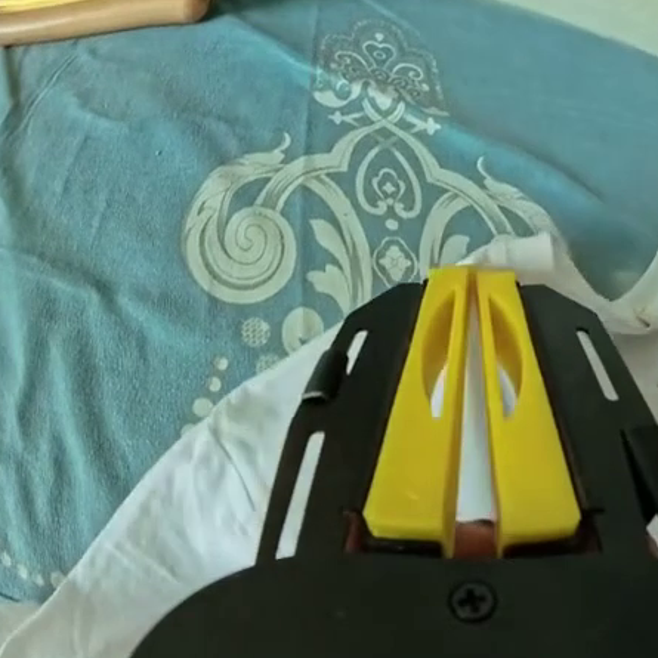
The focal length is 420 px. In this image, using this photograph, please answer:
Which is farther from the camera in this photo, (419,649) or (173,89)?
(173,89)

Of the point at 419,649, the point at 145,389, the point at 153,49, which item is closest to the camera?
the point at 419,649

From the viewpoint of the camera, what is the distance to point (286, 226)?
0.322 m

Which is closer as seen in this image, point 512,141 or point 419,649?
point 419,649

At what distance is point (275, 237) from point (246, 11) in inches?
12.02

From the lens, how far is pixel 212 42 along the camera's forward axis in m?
0.383

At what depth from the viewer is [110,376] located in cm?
28.5

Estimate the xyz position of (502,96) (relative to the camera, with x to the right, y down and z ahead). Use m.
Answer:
(0.174, -0.254, 0.377)

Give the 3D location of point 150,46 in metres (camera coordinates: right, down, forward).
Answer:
(-0.220, -0.287, 0.382)

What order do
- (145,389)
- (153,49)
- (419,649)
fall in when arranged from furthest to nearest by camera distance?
(153,49) > (145,389) > (419,649)

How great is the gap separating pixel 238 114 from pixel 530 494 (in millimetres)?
386

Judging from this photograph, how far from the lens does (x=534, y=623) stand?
0.142ft

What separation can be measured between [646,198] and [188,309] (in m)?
0.461

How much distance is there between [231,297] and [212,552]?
0.554 ft

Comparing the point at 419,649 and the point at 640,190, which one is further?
the point at 640,190

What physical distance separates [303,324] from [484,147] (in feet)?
0.788

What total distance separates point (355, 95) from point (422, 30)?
156 mm

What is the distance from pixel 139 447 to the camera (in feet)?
0.889

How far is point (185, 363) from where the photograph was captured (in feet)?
0.950

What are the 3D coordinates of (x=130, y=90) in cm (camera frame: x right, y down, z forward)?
(-21.4, -21.9, 36.2)

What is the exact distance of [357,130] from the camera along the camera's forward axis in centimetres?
35.4

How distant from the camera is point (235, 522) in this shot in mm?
243

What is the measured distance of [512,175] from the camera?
0.344 metres
